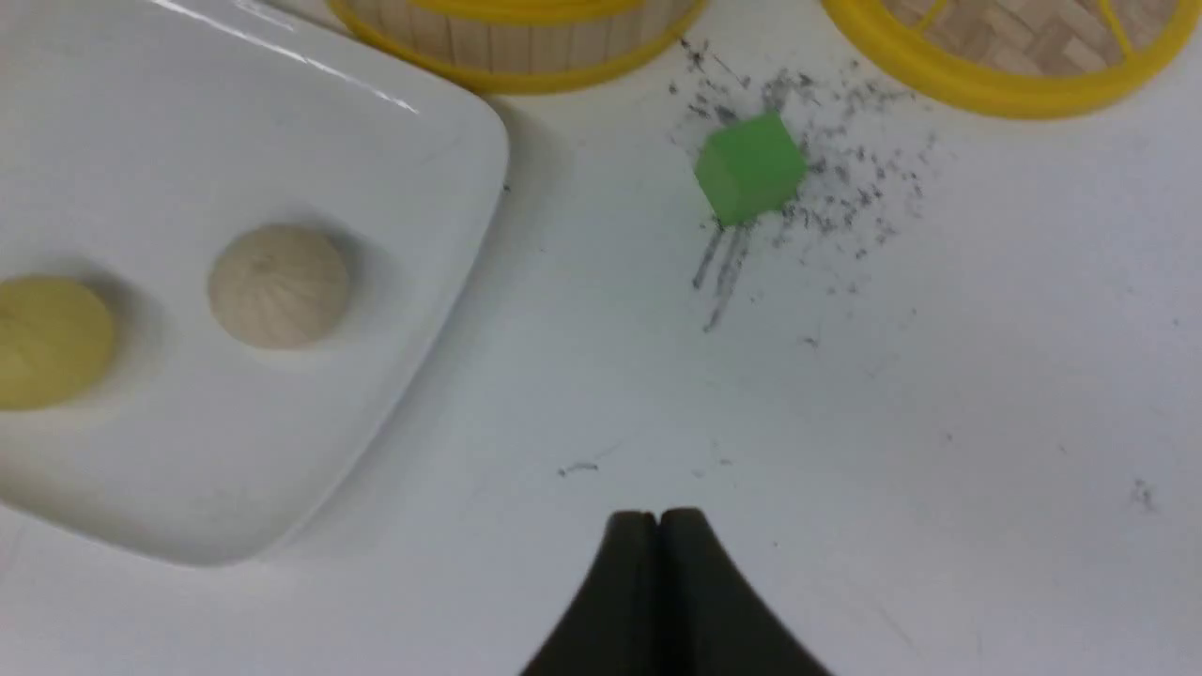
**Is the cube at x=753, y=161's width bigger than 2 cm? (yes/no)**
yes

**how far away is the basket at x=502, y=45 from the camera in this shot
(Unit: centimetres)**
37.5 cm

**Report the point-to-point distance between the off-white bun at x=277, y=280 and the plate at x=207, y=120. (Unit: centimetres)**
11.3 cm

